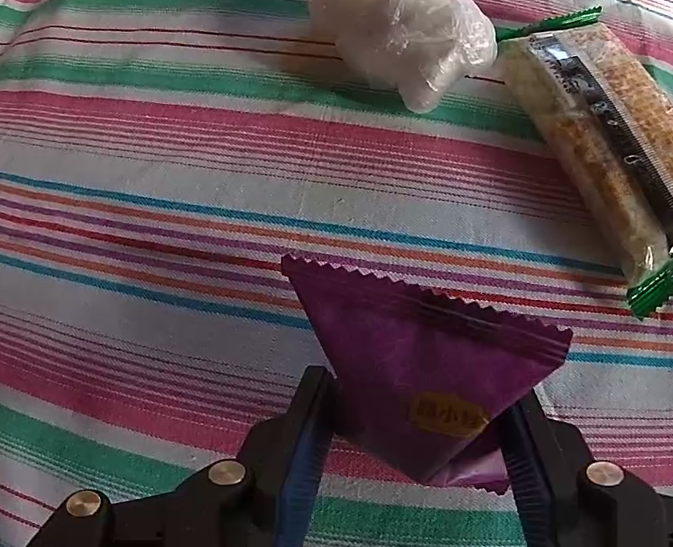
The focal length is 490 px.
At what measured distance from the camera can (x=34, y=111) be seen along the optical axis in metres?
0.17

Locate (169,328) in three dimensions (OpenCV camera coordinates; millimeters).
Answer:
(-50, 16, 139)

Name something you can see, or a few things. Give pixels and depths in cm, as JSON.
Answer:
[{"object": "striped bedspread", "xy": [105, 187], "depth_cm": 15.6}, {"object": "green-edged cracker bar", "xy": [625, 155], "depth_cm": 13.4}]

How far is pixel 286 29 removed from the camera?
7.09 inches

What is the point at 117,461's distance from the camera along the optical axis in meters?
0.12

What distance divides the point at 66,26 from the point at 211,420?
0.19 m

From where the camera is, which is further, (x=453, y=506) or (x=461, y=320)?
(x=453, y=506)

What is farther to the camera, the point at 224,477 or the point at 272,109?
the point at 272,109

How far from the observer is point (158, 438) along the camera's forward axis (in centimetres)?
12.8

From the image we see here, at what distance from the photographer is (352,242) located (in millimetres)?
147

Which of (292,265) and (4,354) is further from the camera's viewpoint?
(4,354)

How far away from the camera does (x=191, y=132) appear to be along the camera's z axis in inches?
6.42

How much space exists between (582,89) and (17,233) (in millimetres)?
204

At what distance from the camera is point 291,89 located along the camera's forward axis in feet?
0.55

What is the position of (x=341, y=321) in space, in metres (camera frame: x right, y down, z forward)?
(0.001, 0.010, 0.099)

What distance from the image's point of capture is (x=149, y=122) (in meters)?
0.17

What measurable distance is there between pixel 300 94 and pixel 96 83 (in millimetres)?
88

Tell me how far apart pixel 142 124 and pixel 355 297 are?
4.61 inches
